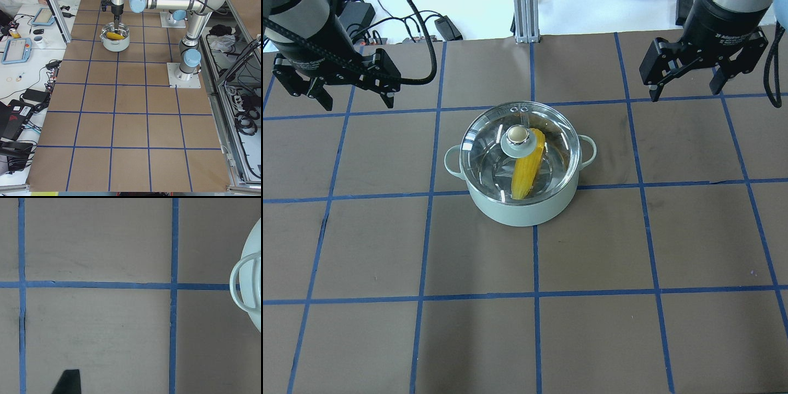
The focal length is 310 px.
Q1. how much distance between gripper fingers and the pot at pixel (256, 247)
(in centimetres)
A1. 26.9

